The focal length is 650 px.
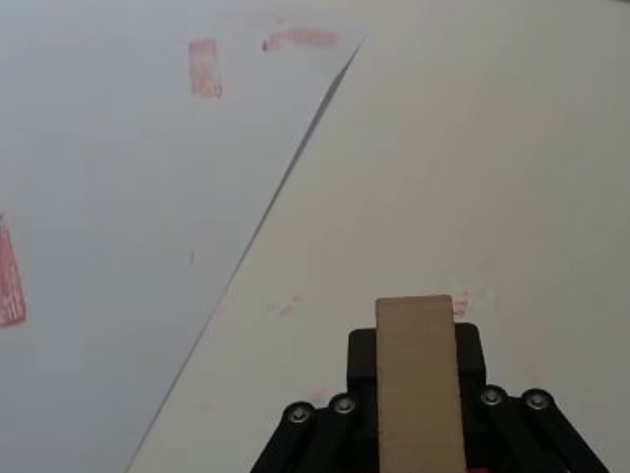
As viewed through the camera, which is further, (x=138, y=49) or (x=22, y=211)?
(x=138, y=49)

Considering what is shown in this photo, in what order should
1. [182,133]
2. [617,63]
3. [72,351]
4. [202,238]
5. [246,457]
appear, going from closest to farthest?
[246,457], [72,351], [202,238], [182,133], [617,63]

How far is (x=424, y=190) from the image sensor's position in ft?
0.85

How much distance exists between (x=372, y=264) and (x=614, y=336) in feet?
0.29

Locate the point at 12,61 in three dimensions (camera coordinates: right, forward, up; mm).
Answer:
(-136, 303, 80)

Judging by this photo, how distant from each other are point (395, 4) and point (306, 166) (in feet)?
0.39

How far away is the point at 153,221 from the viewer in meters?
0.25

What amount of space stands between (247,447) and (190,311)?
0.169ft

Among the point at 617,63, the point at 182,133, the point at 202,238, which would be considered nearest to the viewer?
the point at 202,238

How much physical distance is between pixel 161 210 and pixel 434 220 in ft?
0.34

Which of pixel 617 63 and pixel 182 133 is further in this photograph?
pixel 617 63

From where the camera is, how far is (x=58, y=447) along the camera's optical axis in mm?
203

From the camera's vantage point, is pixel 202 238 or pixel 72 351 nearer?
pixel 72 351

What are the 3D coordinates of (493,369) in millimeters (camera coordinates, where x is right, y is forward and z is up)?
(59, 211, -44)

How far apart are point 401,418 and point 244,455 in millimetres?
74

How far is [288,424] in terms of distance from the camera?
146 millimetres

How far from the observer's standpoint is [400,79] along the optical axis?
0.967 feet

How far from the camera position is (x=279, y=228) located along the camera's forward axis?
0.25 meters

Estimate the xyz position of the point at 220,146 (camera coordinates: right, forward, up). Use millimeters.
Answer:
(-39, 273, 38)

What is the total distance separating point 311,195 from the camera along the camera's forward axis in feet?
0.85

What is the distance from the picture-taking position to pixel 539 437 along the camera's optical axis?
0.14 meters

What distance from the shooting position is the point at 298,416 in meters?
0.15

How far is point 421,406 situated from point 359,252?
0.10 metres
